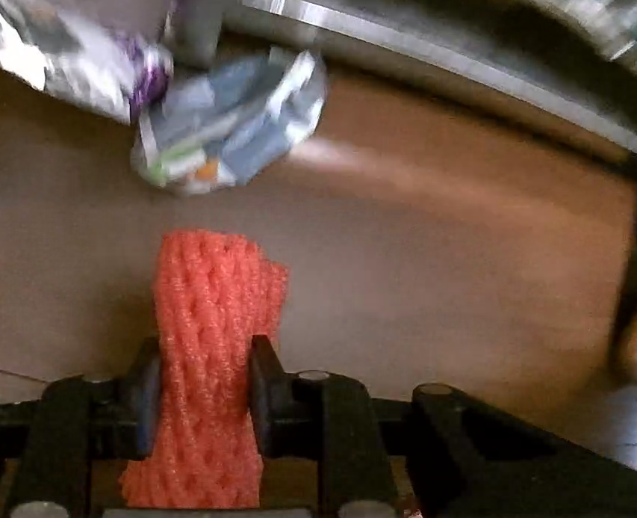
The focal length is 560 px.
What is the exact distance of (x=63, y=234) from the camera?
320 mm

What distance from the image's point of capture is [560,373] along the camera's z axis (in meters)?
0.43

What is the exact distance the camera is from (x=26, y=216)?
1.029 feet

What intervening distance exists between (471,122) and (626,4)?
24.4 cm

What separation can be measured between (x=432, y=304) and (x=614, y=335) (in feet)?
0.68

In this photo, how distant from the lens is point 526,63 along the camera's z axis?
292 mm

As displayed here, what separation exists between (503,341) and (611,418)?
0.17m

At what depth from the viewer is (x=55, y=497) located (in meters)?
0.06

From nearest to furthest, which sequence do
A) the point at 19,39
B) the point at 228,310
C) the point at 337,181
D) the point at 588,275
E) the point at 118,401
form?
the point at 118,401 < the point at 228,310 < the point at 19,39 < the point at 337,181 < the point at 588,275

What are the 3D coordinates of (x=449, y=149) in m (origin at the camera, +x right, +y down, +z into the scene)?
(0.098, -0.079, 0.403)

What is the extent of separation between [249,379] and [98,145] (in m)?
0.24

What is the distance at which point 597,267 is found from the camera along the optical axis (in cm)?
45.1

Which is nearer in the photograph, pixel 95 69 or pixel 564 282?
pixel 95 69

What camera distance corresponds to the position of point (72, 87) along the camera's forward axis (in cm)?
26.0

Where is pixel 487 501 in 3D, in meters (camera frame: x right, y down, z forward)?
(0.023, 0.031, 0.065)

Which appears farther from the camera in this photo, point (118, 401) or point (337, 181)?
point (337, 181)

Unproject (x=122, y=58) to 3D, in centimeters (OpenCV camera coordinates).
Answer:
(-9.8, -10.3, 26.2)

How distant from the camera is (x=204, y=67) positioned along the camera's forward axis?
298 mm

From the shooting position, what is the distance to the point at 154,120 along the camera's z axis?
0.29 meters

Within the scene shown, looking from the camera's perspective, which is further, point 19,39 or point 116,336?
point 116,336

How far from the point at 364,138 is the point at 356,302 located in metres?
0.11

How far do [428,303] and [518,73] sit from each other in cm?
17.1

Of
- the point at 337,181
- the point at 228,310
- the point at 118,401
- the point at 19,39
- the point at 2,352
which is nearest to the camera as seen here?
the point at 118,401
